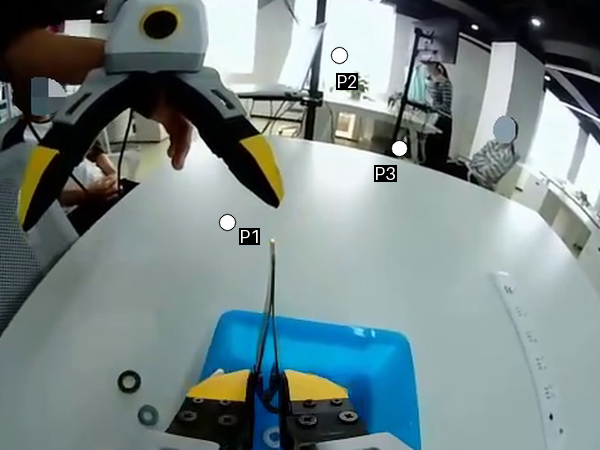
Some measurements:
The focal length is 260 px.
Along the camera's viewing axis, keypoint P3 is 2184 mm out.
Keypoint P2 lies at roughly 3091 mm from the camera.
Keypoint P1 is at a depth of 319 mm.
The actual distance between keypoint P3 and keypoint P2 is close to 1928 mm.
